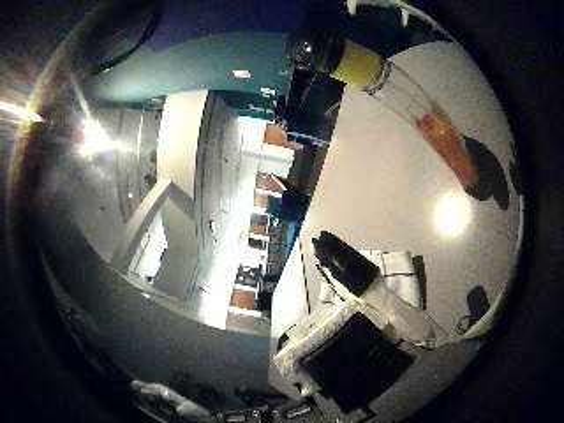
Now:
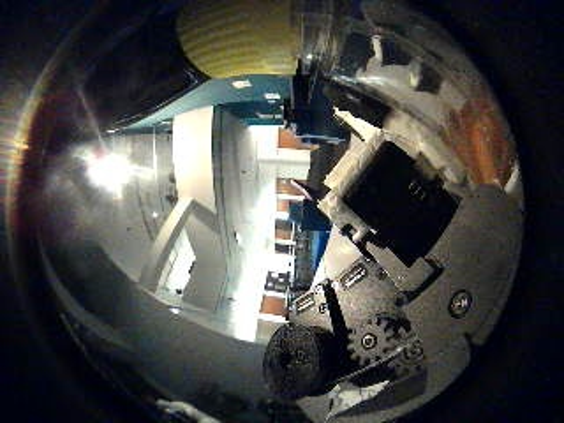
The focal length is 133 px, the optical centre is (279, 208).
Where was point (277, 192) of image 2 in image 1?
[257, 187]
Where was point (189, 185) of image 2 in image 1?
[170, 168]
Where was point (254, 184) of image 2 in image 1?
[235, 175]
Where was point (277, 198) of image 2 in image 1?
[256, 192]
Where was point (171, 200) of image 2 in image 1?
[150, 180]
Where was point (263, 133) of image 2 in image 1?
[251, 125]
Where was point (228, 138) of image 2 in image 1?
[216, 125]
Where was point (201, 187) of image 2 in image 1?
[182, 171]
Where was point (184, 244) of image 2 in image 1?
[157, 228]
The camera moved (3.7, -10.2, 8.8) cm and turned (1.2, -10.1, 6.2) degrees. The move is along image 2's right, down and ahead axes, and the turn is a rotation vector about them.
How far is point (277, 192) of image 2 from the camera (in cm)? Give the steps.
Same point in image 1: (257, 187)
Lens distortion: small
Without the rotation = (257, 187) rotated by (-1.2, 10.1, -6.2) degrees = (279, 191)
Parallax in x = 279 - 277 = 2 px, too small to triangulate
Depth by eye ≈ 569.6 cm
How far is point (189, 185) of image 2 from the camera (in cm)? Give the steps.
Same point in image 1: (170, 168)
Lens distortion: too large to triangulate
Depth by eye ≈ 347.5 cm
